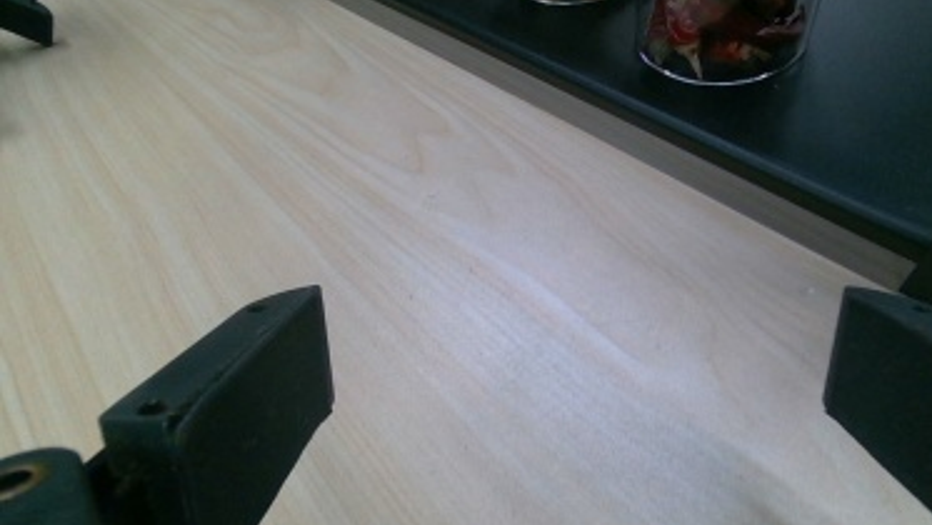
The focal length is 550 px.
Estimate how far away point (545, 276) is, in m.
0.173
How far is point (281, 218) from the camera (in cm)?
20.7
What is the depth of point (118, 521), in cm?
5.7
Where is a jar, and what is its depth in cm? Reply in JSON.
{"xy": [723, 21], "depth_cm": 18.0}
